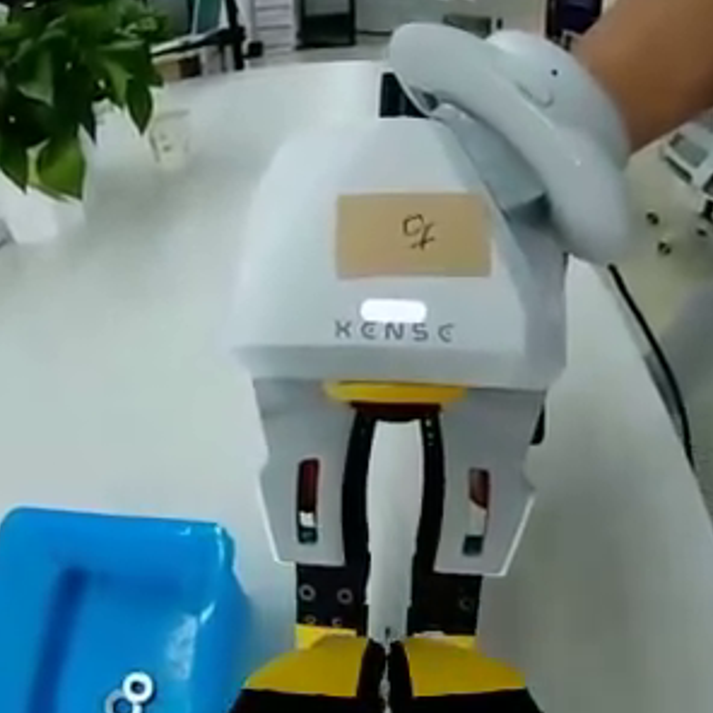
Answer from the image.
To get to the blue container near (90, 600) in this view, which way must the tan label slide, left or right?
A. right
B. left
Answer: B
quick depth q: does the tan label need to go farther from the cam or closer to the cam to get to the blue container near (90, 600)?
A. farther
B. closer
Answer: A
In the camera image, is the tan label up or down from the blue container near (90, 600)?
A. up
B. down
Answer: A
